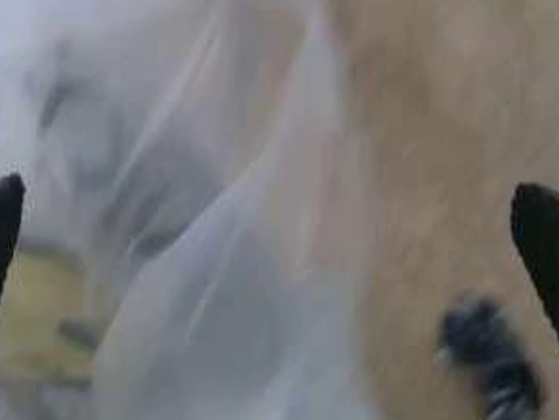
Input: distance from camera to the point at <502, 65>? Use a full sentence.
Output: The point at <502, 65> lies at roughly 57.5 centimetres from the camera.
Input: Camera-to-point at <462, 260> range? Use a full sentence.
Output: The photo places the point at <462, 260> at a depth of 50.8 centimetres.
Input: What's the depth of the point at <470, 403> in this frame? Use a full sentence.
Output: Looking through the camera, the point at <470, 403> is about 47.0 centimetres away.
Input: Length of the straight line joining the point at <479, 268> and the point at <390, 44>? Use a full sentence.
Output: Between the point at <479, 268> and the point at <390, 44>, the distance is 17.0 centimetres.
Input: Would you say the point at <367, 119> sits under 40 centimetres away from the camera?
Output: No.
